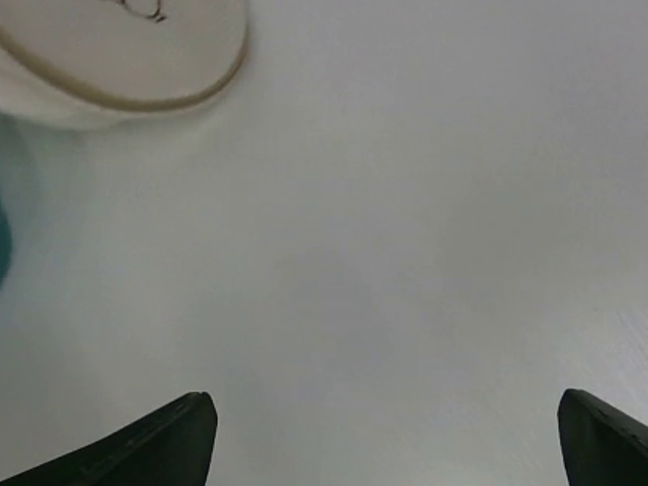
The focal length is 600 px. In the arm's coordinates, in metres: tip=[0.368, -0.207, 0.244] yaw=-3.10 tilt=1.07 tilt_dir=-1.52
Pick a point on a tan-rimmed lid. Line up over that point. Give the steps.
Tan-rimmed lid: pixel (94, 34)
Going straight down, the gripper lands at: (397, 433)
Gap right in the image ~ -0.176 m
Gap up in the image ~ 0.230 m
Image right, in the arm's axes = (cos(yaw), sin(yaw)) = (cos(-3.10), sin(-3.10)) = (-0.999, -0.042)
Image up, in the arm's axes = (-sin(yaw), cos(yaw)) = (0.042, -0.999)
Move = gap right * image right + gap up * image up = -0.176 * (-0.999, -0.042) + 0.230 * (0.042, -0.999) = (0.185, -0.222) m
New position = tip + move = (0.368, -0.207) + (0.185, -0.222) = (0.553, -0.429) m
Distance to move = sqrt(0.185**2 + (-0.222)**2) = 0.289 m
Lined up already (within 0.02 m)? 0.289 >= 0.02, so no
